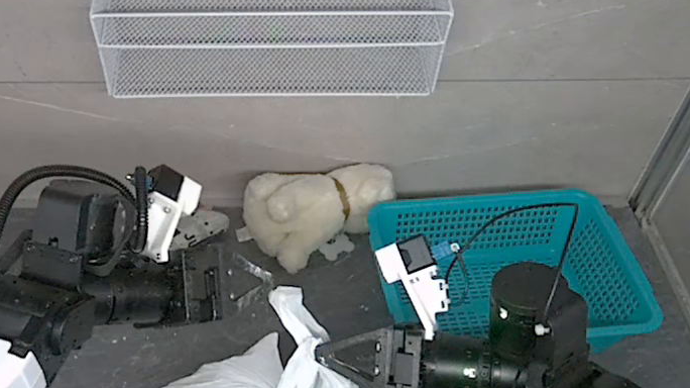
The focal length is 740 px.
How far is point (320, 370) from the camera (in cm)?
68.6
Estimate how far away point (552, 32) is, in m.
1.031
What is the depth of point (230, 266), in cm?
65.2
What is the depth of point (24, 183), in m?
0.594
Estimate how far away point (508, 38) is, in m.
1.033
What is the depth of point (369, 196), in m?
1.110
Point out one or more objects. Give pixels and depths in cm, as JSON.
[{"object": "white wire mesh basket", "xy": [303, 40], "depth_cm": 95.7}]
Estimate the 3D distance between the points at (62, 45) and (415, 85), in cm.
49.0
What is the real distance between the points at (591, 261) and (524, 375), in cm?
58.9
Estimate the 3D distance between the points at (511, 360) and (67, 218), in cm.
36.8
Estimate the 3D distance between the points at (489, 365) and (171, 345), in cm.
54.3
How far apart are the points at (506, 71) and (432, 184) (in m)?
0.227
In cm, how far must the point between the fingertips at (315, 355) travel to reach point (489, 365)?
15.5
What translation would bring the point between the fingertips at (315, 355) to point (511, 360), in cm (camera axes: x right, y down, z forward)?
15.0, -0.7, -9.5
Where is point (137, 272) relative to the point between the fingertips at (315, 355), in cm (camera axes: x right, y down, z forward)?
-15.9, -7.7, -3.7
